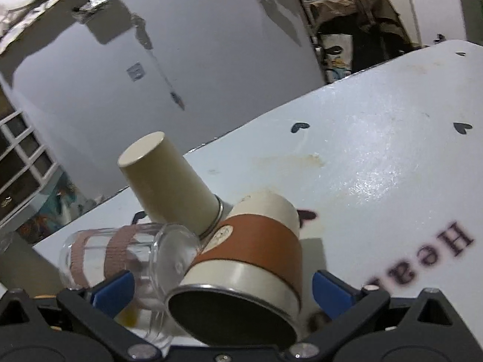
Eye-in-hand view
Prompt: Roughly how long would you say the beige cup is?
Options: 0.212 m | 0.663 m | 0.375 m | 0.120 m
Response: 0.120 m

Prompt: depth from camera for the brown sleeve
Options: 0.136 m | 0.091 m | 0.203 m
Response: 0.136 m

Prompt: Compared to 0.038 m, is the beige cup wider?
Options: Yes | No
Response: Yes

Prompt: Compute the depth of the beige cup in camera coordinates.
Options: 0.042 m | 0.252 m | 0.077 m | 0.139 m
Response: 0.252 m

